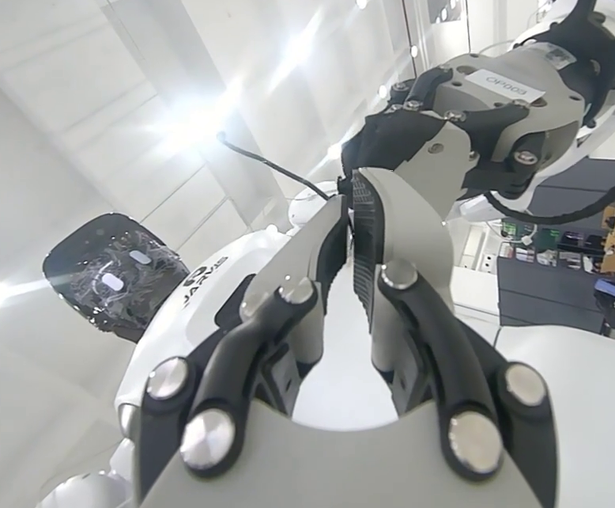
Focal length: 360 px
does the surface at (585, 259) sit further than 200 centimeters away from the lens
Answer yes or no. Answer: yes
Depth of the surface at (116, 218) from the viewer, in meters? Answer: About 0.652 meters from the camera.
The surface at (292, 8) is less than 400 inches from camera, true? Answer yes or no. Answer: yes
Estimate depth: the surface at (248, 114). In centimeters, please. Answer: Approximately 471.3 centimeters.
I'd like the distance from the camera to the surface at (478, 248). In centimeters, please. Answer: The camera is 557.5 centimeters from the surface at (478, 248).
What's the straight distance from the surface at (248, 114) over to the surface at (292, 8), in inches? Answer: It comes to 65.5 inches.
